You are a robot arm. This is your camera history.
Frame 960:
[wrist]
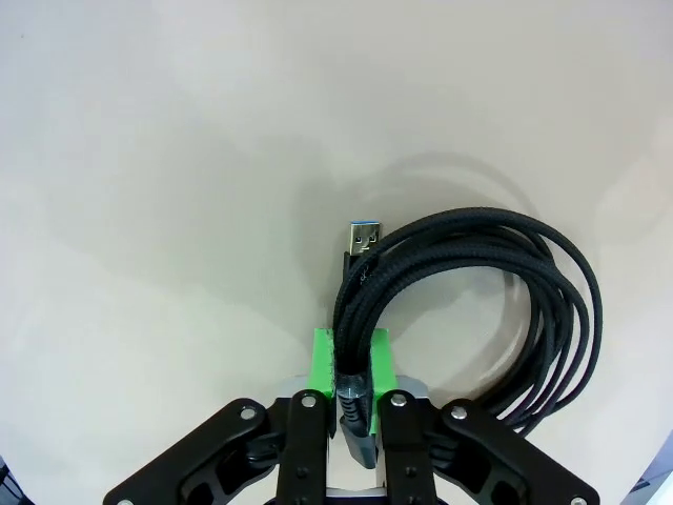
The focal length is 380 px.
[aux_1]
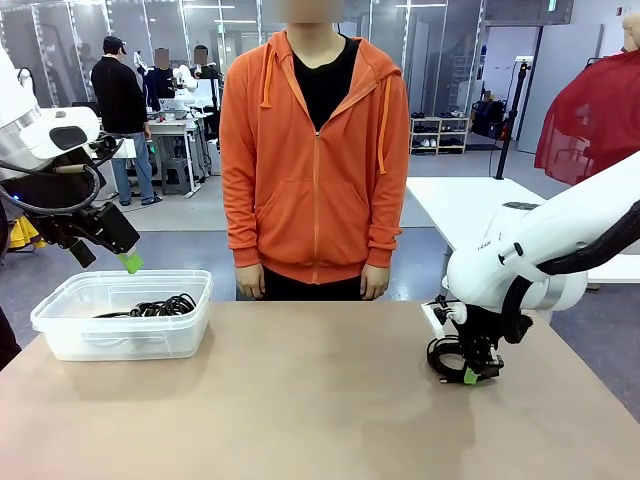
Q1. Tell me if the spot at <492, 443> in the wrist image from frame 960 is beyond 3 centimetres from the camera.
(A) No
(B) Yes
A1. (B)

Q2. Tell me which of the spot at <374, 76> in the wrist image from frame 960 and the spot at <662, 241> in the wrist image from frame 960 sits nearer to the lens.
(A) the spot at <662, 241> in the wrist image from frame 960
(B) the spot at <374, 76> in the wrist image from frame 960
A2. (B)

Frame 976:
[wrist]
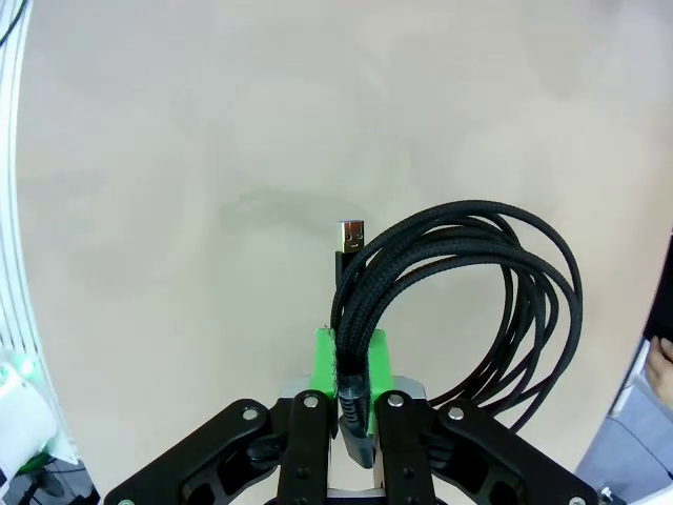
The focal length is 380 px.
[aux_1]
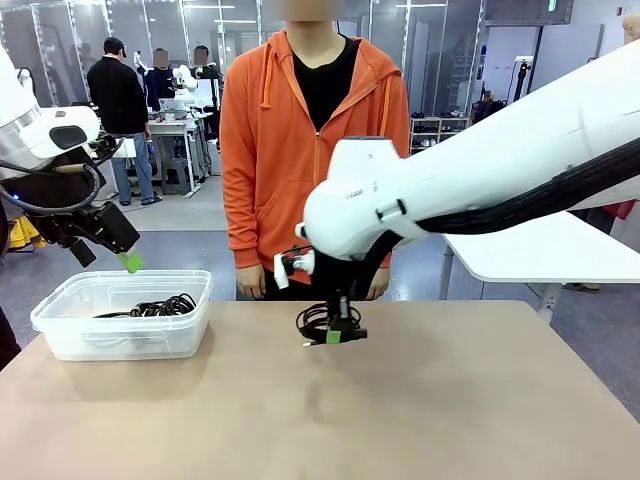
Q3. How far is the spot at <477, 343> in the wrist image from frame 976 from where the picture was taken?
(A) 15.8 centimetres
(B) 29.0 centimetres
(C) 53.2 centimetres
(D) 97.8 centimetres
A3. (B)

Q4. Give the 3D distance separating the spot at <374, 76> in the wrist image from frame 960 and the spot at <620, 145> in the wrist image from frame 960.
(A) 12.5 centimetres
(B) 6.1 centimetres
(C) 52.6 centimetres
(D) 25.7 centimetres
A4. (A)

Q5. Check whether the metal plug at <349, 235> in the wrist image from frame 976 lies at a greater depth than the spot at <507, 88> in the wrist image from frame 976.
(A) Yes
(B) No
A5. (B)

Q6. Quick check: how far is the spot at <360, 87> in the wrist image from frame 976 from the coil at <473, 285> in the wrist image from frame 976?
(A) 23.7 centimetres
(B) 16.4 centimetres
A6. (B)

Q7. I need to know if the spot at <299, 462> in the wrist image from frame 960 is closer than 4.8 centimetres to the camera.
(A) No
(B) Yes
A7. (A)

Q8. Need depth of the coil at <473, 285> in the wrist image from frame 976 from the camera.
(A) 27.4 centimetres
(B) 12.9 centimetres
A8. (A)

